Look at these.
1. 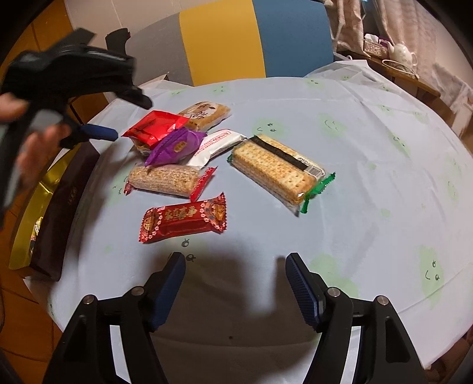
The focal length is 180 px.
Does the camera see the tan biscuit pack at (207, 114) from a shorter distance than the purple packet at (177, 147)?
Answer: No.
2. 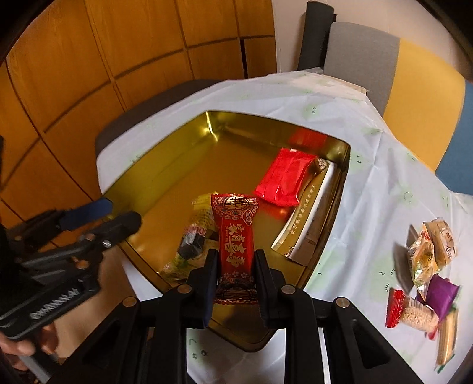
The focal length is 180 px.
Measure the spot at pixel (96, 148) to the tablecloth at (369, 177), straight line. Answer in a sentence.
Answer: They're about 74.0 centimeters apart.
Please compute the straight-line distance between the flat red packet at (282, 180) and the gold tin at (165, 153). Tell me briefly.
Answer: Somewhere around 20.4 centimeters.
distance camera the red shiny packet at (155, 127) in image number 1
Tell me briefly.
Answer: Depth: 19.0 centimeters.
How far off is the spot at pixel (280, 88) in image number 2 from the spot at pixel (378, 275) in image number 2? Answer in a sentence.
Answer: That's roughly 54.5 centimeters.
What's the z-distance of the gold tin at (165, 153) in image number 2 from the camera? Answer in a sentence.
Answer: It's roughly 29.4 centimeters from the lens.
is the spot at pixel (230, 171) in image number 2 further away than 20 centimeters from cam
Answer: Yes.
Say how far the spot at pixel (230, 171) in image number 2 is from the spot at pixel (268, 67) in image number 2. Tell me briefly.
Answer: 127.7 centimeters or so.
